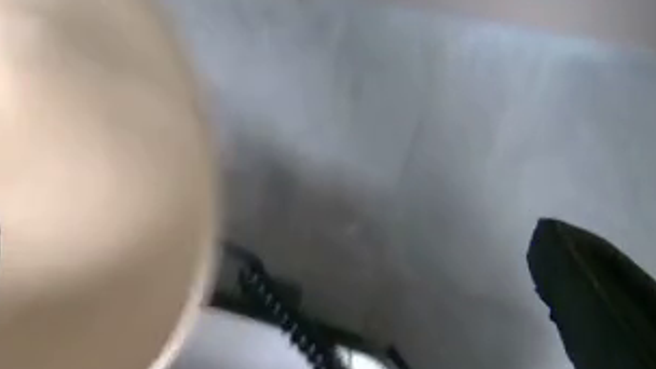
Judge whether the surface at (449, 199) lies more than 53 cm away from the camera.
A) Yes
B) No
A
Need the farther of the surface at (428, 143) and the surface at (646, 22) from the camera.
A) the surface at (646, 22)
B) the surface at (428, 143)
B
From the camera, how far is the surface at (359, 35)?
A) 77 cm
B) 159 cm
C) 37 cm
A
Determine the distance from the surface at (547, 361) to the surface at (646, 22).
A) 17 cm
B) 24 cm
C) 34 cm
D) 48 cm
C
what depth is the surface at (600, 89) at
A) 75 cm
B) 129 cm
C) 221 cm
D) 381 cm
A
Need depth of the surface at (547, 361) from the camera.
A) 42 cm
B) 75 cm
B
